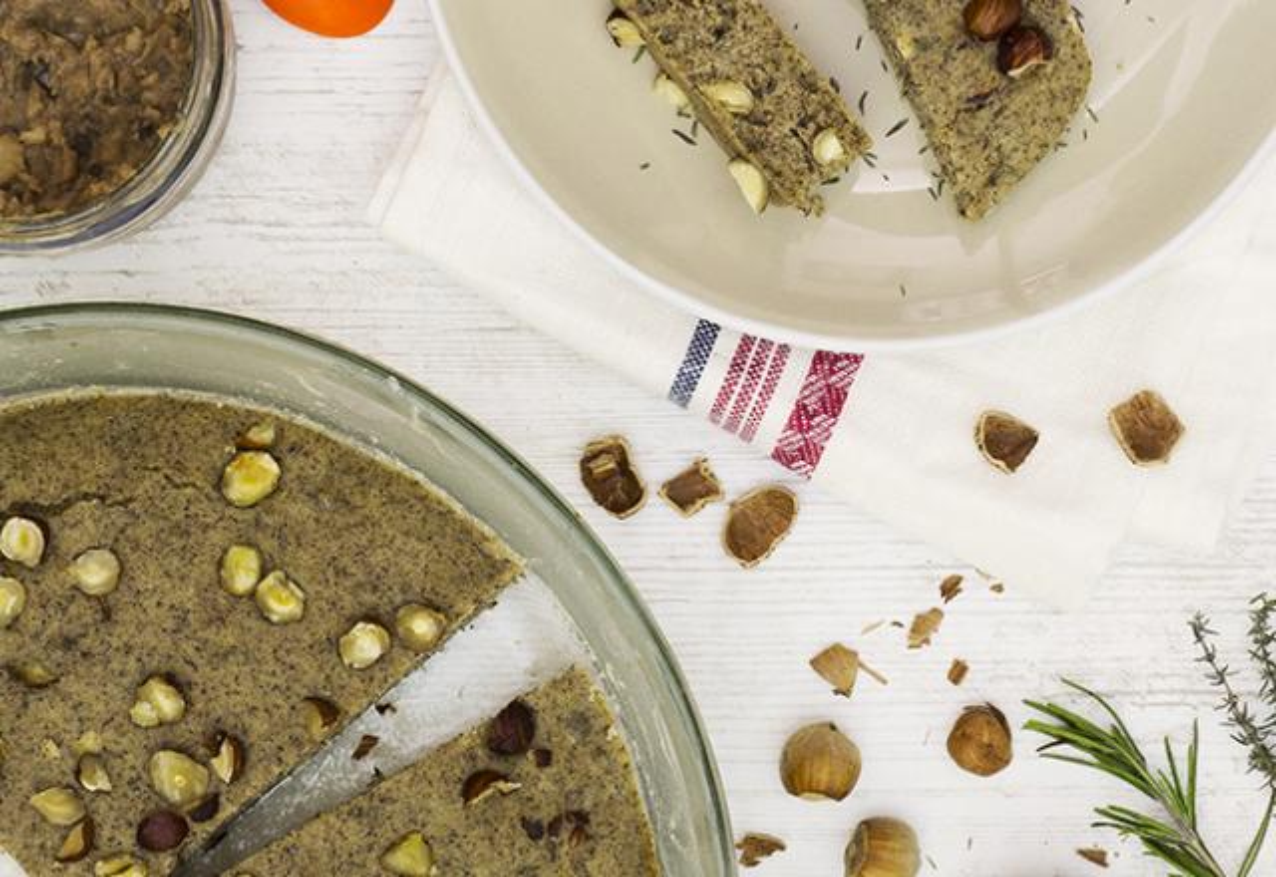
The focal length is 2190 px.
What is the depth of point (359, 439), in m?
0.52
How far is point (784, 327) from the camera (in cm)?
46.7
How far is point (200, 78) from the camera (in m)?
0.48
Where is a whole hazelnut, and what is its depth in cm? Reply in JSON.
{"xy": [820, 764], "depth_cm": 52.0}
